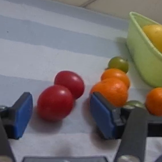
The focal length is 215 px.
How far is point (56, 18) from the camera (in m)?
0.374
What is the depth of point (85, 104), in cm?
21.9
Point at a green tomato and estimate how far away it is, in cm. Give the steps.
Position in the image: (118, 63)
Edges: (109, 61), (129, 67)
Size in the image = sqrt((129 - 109)^2 + (67 - 61)^2) = 21 px
Physical size ≈ 2.8 cm
Distance = focal length * physical size / size in the image = 215 * 2.8 / 21 = 28.7 cm
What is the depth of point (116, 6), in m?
0.534
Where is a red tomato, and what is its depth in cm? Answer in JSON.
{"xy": [55, 102], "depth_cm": 17.0}
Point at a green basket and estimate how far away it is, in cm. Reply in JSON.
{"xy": [155, 62], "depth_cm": 28.7}
